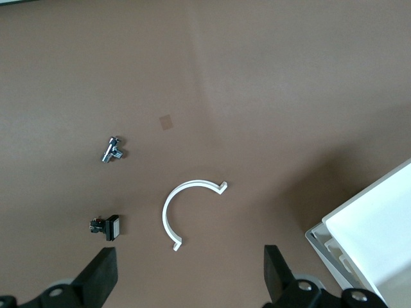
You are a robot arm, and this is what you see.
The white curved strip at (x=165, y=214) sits 42.4cm from the gripper's fingertips.
